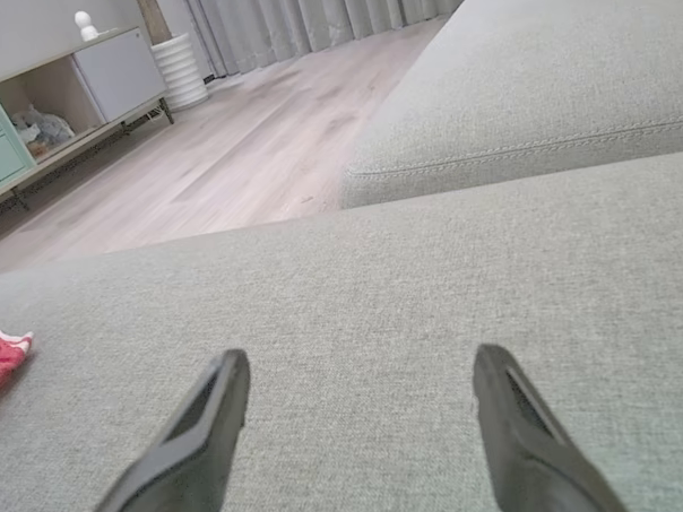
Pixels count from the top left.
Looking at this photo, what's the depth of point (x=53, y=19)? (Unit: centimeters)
282.2 centimeters
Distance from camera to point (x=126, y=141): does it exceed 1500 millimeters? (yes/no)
yes
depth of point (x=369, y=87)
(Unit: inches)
92.9 inches
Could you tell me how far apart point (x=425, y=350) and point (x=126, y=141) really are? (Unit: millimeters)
3116 millimeters
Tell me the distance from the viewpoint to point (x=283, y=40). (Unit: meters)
3.722 meters
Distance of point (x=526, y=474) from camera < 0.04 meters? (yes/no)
no
